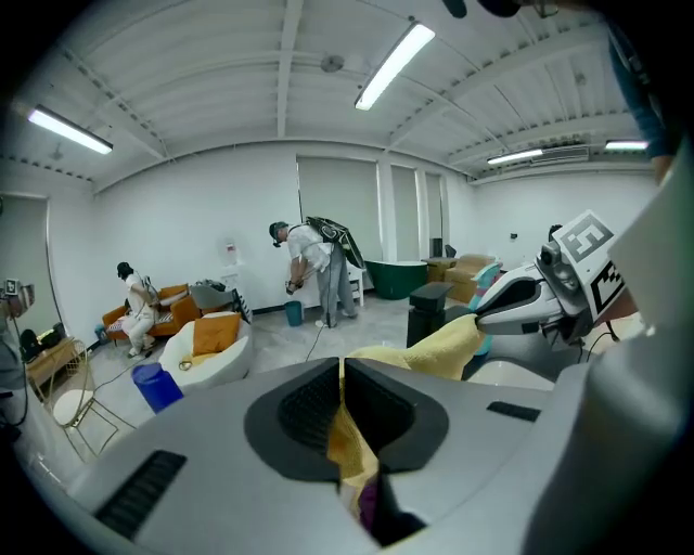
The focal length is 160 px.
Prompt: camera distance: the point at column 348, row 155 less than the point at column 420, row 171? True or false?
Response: true

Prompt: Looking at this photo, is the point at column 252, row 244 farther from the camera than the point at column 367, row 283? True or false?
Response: false

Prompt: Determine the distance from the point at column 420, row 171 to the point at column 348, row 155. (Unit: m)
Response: 1.79 m

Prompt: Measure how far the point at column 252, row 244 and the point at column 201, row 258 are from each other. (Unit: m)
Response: 0.88 m

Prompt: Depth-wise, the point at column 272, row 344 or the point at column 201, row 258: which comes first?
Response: the point at column 272, row 344

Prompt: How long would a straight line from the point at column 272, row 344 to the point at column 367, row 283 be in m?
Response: 1.97 m

